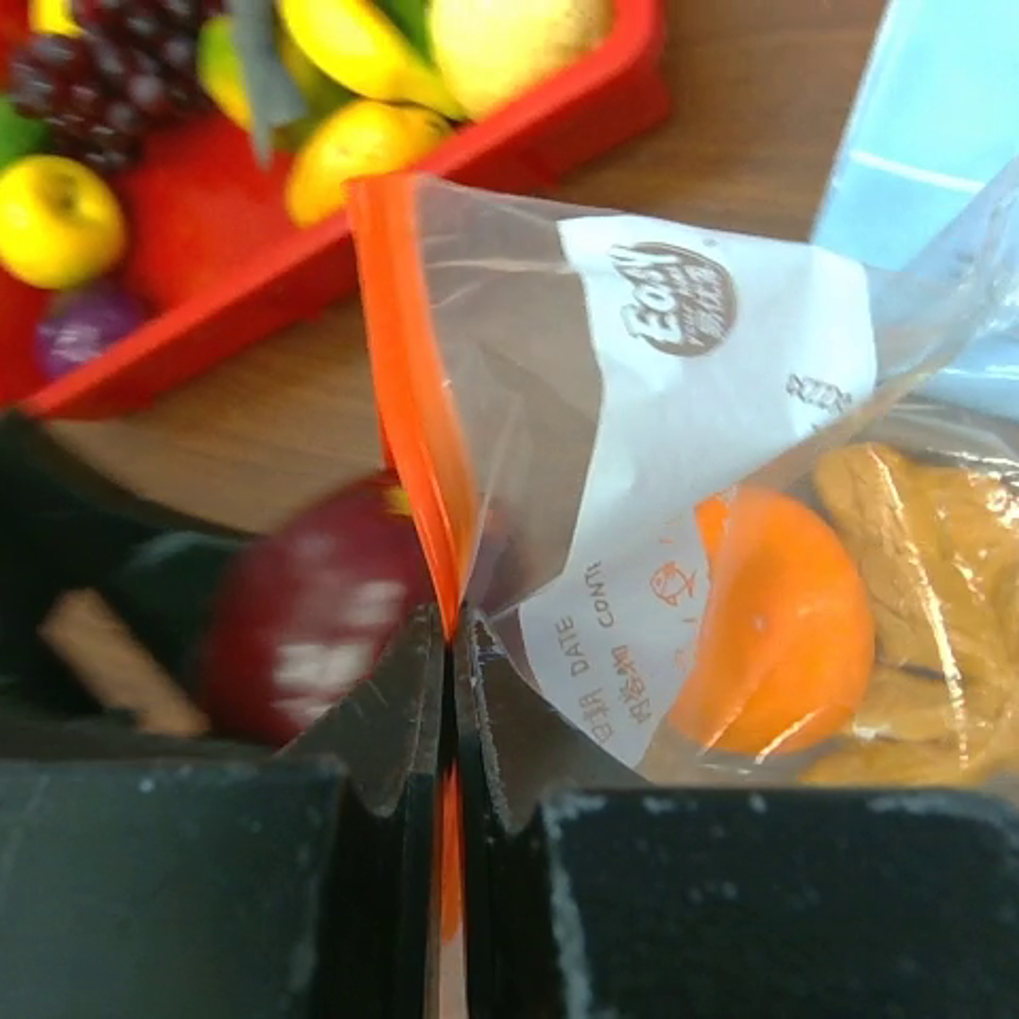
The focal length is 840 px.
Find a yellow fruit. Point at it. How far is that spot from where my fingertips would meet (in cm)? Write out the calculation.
Where the fingertips would meet: pixel (450, 623), depth ≈ 14.9 cm
Yellow fruit: pixel (368, 139), depth ≈ 36.4 cm
Forward = object depth - fingertip depth = 36.4 - 14.9 = 21.5 cm
Right of the fingertips ≈ -3.8 cm
Down from the fingertips ≈ -18.6 cm
Total distance = √(forward² + right² + down²) = √(21.5² + (-3.8)² + (-18.6)²) = 28.7 cm
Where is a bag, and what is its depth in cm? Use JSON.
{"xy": [765, 563], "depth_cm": 25.6}
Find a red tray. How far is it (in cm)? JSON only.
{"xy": [183, 228], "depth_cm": 51.2}
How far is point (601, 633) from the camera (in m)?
0.169
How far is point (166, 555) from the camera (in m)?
0.216
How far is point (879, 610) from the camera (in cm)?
27.8
